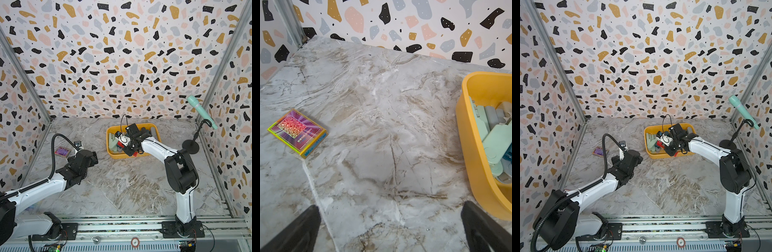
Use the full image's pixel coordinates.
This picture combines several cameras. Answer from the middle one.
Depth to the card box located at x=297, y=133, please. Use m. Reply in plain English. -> The camera is separated from the card box located at x=297, y=133 by 0.254 m.
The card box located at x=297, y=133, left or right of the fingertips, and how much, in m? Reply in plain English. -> The left/right gap between the gripper fingers and the card box located at x=297, y=133 measures 0.162 m left.
